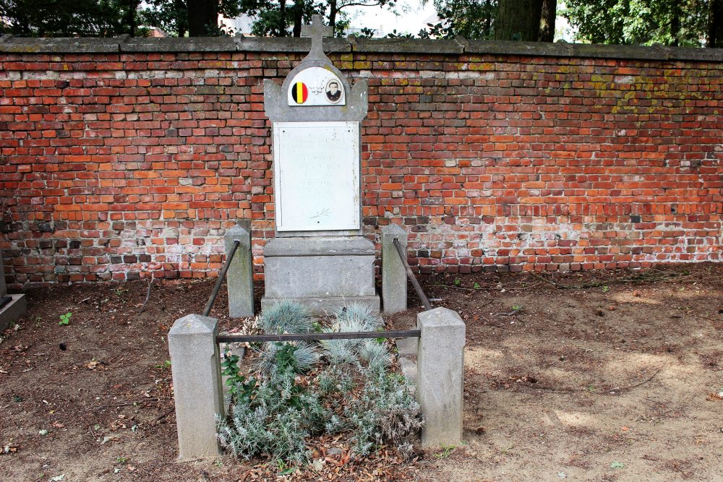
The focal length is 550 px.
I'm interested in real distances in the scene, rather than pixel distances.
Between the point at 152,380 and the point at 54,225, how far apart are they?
9.85 ft

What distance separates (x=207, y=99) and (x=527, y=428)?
4.66 metres

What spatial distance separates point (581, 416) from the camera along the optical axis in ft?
11.5

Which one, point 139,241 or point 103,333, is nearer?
point 103,333

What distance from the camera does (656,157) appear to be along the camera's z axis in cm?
660

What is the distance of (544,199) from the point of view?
21.5 ft

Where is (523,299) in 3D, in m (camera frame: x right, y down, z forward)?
(1.73, 0.63, 5.87)

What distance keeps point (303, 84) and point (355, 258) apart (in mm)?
1651

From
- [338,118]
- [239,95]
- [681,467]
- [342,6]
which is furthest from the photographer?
[342,6]

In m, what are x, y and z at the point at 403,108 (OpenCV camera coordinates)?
(0.48, -1.50, 6.21)

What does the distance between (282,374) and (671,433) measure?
2380 mm

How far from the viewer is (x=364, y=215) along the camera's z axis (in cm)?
641

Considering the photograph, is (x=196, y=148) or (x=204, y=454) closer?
(x=204, y=454)

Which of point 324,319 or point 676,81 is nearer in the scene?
point 324,319

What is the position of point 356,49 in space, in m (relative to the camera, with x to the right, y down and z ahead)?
(-0.05, -2.10, 6.03)

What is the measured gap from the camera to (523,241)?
664 centimetres

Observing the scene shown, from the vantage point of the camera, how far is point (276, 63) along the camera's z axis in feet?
19.8

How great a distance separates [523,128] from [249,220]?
3310 millimetres

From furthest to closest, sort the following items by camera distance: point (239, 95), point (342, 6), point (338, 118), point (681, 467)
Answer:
1. point (342, 6)
2. point (239, 95)
3. point (338, 118)
4. point (681, 467)

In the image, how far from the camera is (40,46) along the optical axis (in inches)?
227

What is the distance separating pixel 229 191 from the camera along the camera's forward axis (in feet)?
20.4

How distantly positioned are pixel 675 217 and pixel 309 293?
4704mm

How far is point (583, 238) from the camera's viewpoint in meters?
6.71
